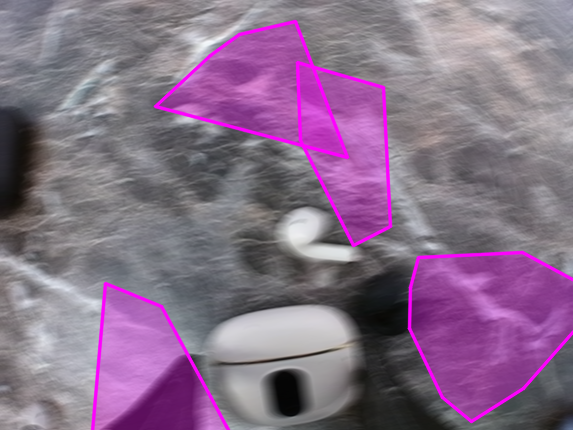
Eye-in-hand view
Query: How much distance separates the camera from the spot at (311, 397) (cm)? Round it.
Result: I'd estimate 9cm.
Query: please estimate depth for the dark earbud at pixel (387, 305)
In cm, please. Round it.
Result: 11cm from the camera.
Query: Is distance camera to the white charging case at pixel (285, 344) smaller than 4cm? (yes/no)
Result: No
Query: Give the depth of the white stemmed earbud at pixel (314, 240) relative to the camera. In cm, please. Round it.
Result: It's about 11cm away.
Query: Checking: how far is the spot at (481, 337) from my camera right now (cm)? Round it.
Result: Depth: 11cm.
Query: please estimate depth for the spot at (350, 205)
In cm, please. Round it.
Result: Approximately 12cm.
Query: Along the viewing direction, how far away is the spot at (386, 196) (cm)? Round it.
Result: Roughly 13cm.
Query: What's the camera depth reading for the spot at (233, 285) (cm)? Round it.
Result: It's roughly 12cm from the lens.
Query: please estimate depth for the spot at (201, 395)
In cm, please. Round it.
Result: 11cm, roughly.
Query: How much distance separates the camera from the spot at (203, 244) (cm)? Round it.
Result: The spot at (203, 244) sits about 12cm away.
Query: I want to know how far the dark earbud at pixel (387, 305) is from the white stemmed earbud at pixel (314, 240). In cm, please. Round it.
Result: roughly 4cm
